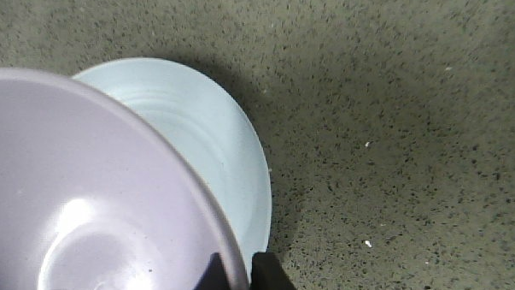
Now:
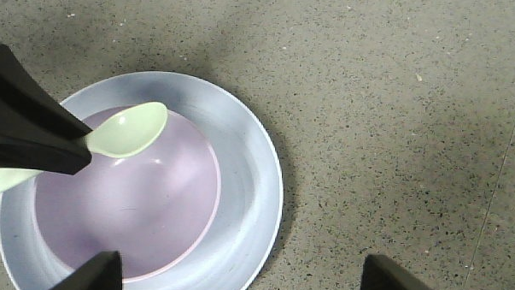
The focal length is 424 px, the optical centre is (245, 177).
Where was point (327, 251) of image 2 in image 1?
[343, 248]
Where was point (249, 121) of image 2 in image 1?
[222, 101]
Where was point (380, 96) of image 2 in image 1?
[397, 23]
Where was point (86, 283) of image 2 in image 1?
on the gripper
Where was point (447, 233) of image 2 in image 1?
[508, 201]
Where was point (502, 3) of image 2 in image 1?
out of view
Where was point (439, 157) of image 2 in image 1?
[488, 95]
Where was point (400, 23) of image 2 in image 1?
out of view
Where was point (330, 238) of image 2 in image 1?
[344, 230]
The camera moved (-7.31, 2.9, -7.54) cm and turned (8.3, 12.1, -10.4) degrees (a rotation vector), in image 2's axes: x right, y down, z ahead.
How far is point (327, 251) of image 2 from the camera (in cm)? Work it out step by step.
Match in image 1: (343, 248)
Lens distortion: small
Corrected for the turn = (343, 248) rotated by (-8.3, -12.1, 10.4) degrees = (234, 320)
Parallax in x = 234 - 327 = -93 px
Pixels from centre = 234 - 245 = -11 px
Depth = (focal length · move right - pixels from centre · move ahead) / parallax = (424 · (-7.31) - (-11) · (-7.54)) / (-93) = (-3099.44 - 82.94) / (-93) = -3182.38 / (-93) = 34.2 cm
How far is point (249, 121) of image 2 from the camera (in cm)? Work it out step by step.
Match in image 1: (222, 101)
Lens distortion: small
Corrected for the turn = (222, 101) rotated by (-8.3, -12.1, 10.4) degrees = (140, 151)
Parallax in x = 140 - 249 = -109 px
Pixels from centre = 140 - 245 = -105 px
Depth = (focal length · move right - pixels from centre · move ahead) / parallax = (424 · (-7.31) - (-105) · (-7.54)) / (-109) = (-3099.44 - 791.7) / (-109) = -3891.14 / (-109) = 35.7 cm
